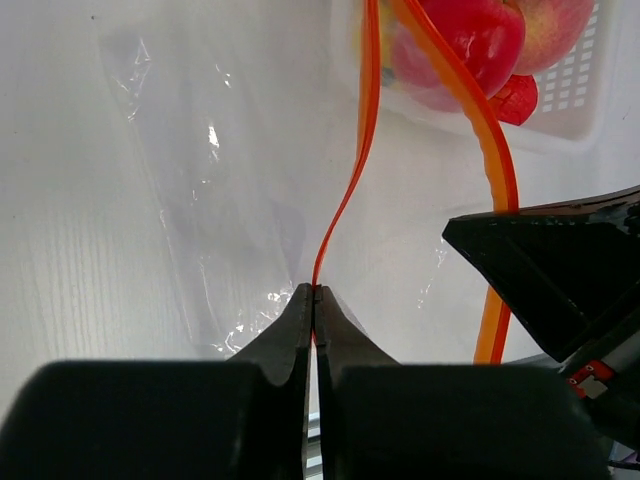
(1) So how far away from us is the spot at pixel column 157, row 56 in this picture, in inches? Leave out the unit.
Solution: 11.7
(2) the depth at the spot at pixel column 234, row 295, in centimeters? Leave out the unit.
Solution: 33.3
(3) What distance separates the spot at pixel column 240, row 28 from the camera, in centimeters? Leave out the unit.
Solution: 31.8
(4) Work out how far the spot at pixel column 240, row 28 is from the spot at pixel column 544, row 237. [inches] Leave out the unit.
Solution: 11.1
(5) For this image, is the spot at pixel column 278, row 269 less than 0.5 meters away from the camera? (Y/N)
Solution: Y
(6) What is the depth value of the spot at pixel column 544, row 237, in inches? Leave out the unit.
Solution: 6.4
